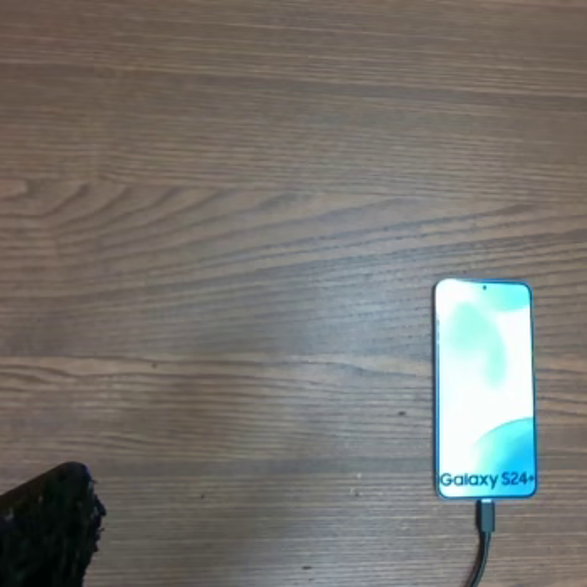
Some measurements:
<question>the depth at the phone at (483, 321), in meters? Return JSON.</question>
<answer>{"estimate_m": 0.408}</answer>
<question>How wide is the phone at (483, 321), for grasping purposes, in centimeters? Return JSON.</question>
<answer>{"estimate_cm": 7.5}</answer>
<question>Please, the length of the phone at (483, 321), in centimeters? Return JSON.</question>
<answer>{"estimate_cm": 15.8}</answer>
